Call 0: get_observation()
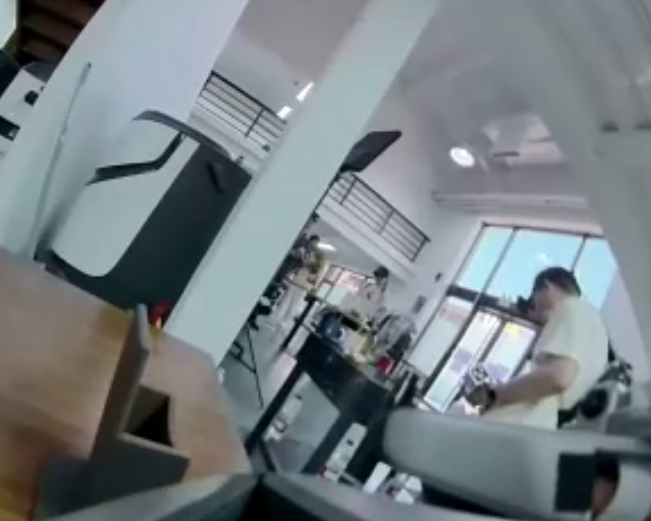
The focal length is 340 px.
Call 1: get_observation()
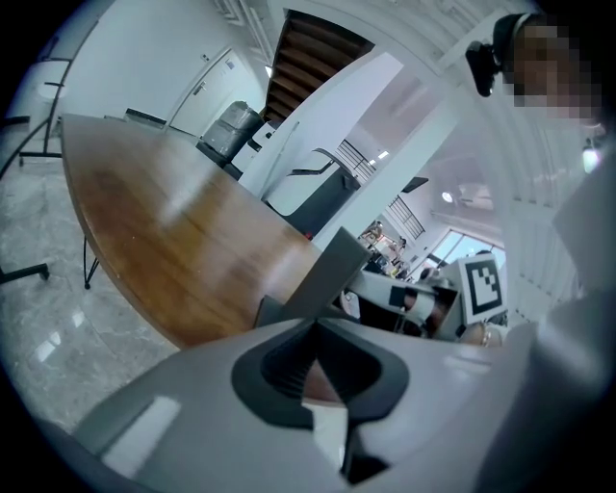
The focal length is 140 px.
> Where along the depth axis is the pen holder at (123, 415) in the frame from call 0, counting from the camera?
approx. 0.16 m
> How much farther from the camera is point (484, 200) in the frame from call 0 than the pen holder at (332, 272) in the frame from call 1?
7.38 m
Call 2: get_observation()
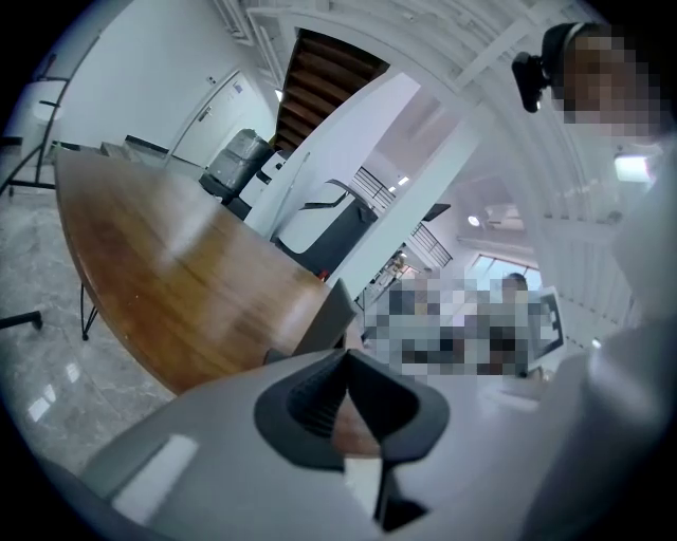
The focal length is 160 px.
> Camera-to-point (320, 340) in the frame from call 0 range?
approx. 1.35 m
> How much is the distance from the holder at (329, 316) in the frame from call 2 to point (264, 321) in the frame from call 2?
approx. 0.17 m
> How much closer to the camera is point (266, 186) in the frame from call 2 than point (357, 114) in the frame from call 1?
0.59 m
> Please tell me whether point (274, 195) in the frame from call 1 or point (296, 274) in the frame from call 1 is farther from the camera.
point (274, 195) in the frame from call 1
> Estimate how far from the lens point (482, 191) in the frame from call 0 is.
approx. 7.60 m
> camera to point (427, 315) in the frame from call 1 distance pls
approx. 0.12 m
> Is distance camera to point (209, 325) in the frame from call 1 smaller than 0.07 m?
no
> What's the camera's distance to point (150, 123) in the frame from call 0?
approx. 1.36 m
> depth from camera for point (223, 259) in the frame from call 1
approx. 0.21 m
